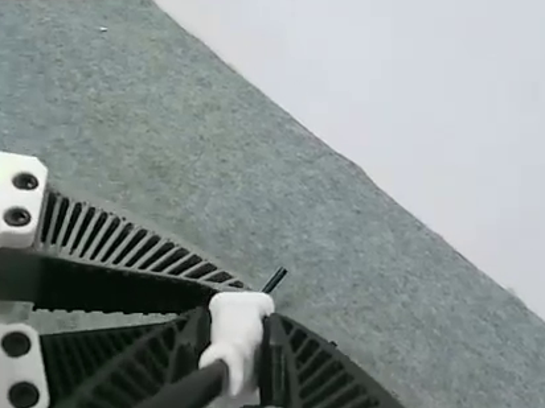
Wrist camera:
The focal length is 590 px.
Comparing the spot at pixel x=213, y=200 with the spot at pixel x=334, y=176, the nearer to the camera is the spot at pixel x=213, y=200.
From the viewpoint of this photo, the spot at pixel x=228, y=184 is 513 millimetres away.
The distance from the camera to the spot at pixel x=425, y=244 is 535 millimetres.
